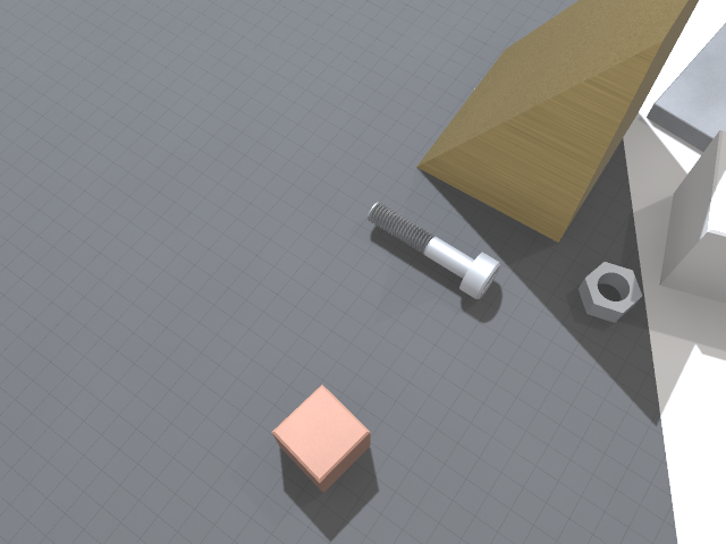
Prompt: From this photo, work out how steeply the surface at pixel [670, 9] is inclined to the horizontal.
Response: Approximately 59°

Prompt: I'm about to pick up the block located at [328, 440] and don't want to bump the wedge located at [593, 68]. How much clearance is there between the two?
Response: Approximately 0.144 m

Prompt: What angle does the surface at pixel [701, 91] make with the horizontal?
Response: Approximately 0°

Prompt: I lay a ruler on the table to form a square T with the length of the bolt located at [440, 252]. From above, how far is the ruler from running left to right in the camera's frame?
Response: Approximately 53°

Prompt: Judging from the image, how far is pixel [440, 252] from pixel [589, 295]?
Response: Approximately 0.079 m

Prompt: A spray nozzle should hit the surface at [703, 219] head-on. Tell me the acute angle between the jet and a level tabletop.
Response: Approximately 1°

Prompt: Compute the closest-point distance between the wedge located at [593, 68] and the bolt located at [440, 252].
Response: Approximately 0.036 m

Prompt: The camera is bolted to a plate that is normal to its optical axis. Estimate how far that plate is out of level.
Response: Approximately 26°

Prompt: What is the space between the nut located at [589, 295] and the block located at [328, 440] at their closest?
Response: Approximately 0.133 m

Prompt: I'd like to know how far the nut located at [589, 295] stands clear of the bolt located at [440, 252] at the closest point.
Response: Approximately 0.044 m

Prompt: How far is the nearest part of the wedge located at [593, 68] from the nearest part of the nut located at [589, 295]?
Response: Approximately 0.026 m

